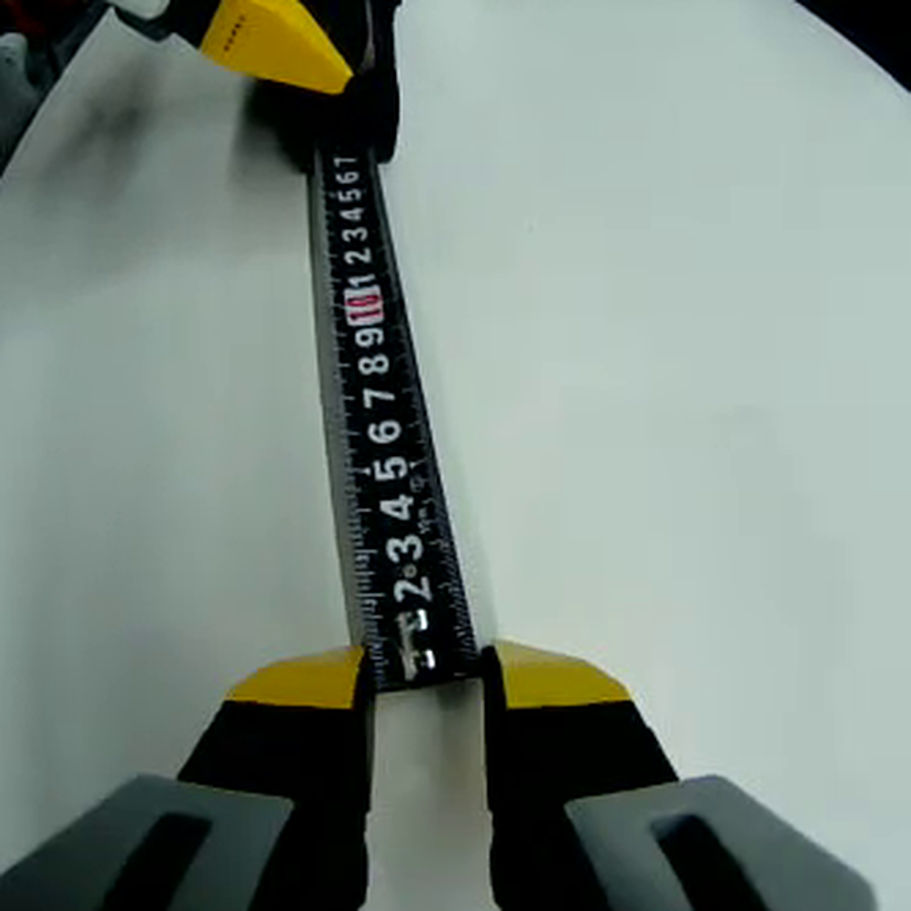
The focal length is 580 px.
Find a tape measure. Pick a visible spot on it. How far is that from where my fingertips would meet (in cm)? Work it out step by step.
Where the fingertips would meet: pixel (427, 641), depth ≈ 12.5 cm
Tape measure: pixel (398, 540), depth ≈ 12.8 cm
Forward = object depth - fingertip depth = 12.8 - 12.5 = 0.3 cm
Right of the fingertips ≈ -0.7 cm
Down from the fingertips ≈ -2.4 cm
Straight-line distance = √(forward² + right² + down²) = √(0.3² + (-0.7)² + (-2.4)²) = 2.5 cm
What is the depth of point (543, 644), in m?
0.12
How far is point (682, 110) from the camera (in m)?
0.23
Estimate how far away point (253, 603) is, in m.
0.13
